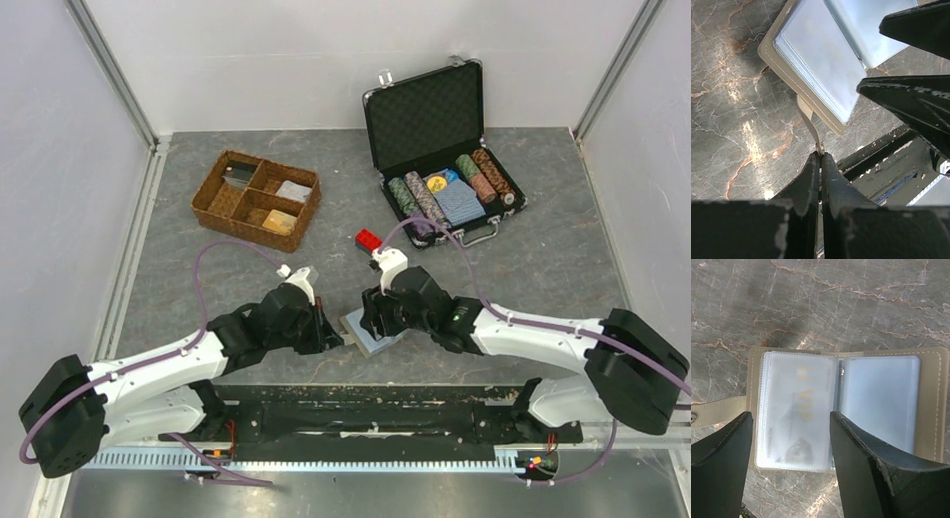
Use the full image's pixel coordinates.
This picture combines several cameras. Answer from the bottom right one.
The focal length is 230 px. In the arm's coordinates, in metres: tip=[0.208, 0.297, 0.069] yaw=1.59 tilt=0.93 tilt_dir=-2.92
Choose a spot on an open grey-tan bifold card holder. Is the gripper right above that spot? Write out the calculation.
Open grey-tan bifold card holder: at (878, 402)
Going straight down, the gripper lands at: (805, 411)
Gap right in the image ≈ 0.055 m
Gap up in the image ≈ 0.008 m
Image right, in the arm's axes = (cos(yaw), sin(yaw)) = (cos(1.59), sin(1.59)) = (-0.019, 1.000)
Image up, in the arm's axes = (-sin(yaw), cos(yaw)) = (-1.000, -0.019)
Move = gap right × image right + gap up × image up = 0.055 × (-0.019, 1.000) + 0.008 × (-1.000, -0.019) = (-0.009, 0.055) m
New position = tip + move = (0.208, 0.297) + (-0.009, 0.055) = (0.199, 0.352) m
Distance to move = √((-0.009)² + 0.055²) = 0.056 m
Lined up (within 0.02 m)? 0.056 ≥ 0.02, so no
